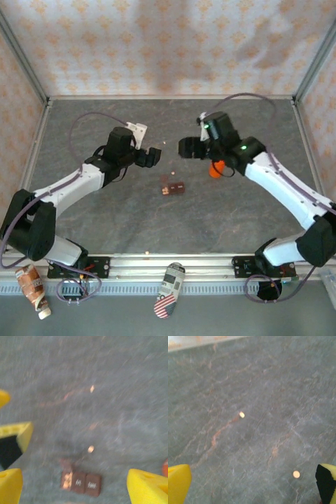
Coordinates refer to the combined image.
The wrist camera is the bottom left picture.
Measured from the fingertips, the dark red-brown containers at pixel 80,482 is 8.4 inches away.
